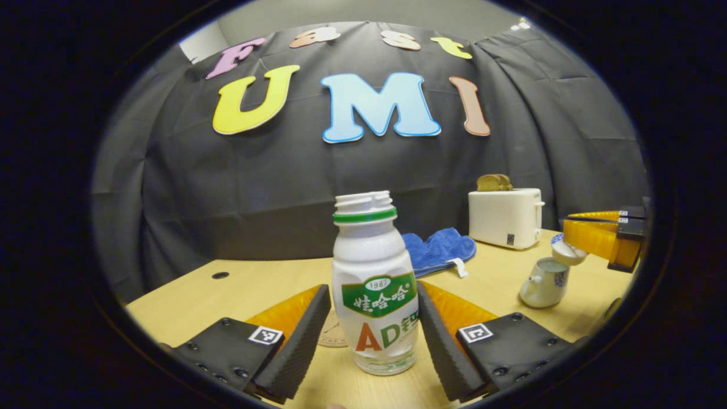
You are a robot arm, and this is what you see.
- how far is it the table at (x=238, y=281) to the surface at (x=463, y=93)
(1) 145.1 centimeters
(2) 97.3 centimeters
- 2
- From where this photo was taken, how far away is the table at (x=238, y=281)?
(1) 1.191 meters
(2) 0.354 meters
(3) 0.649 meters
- 2
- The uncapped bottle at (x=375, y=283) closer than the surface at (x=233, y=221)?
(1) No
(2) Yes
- 2
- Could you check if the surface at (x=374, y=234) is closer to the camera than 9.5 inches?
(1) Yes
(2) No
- 1
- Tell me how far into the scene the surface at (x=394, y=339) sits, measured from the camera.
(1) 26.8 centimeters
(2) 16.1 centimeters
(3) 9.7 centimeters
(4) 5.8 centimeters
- 3
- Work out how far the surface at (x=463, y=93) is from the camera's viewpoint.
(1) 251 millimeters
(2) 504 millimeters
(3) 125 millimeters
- 2
